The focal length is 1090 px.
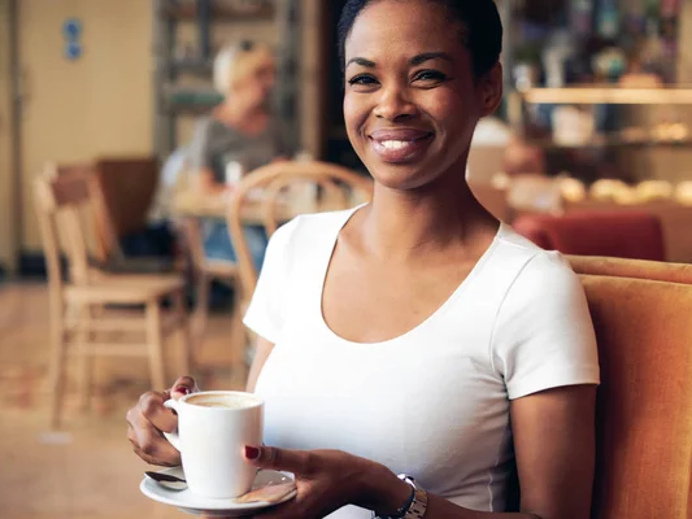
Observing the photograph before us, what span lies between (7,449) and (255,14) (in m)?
4.49

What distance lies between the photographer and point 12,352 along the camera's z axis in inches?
211

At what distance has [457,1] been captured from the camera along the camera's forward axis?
3.81ft

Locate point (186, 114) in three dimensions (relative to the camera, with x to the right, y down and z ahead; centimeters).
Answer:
(-113, -102, 771)

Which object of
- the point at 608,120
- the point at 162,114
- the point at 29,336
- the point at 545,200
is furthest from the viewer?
the point at 162,114

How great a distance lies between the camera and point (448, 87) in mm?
1162

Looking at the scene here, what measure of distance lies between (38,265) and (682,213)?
200 inches

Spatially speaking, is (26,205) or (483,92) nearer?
(483,92)

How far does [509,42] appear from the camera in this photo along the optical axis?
5822 mm

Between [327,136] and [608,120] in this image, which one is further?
[327,136]

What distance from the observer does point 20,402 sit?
446 cm

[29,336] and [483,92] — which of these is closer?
[483,92]

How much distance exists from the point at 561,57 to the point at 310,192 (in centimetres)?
164

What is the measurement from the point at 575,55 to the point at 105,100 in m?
3.63

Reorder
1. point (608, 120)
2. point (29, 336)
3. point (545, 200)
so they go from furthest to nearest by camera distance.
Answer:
point (29, 336)
point (608, 120)
point (545, 200)

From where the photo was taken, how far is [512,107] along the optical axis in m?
4.79

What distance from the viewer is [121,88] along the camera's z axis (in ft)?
25.6

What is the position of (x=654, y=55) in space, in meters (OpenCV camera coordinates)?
(1.56, -1.03, 5.52)

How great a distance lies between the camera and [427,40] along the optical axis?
45.3 inches

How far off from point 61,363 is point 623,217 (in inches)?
101

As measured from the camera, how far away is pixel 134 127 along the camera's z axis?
25.7ft

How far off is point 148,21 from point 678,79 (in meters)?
4.11

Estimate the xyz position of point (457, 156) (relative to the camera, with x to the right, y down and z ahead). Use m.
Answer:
(0.12, -0.11, 1.20)
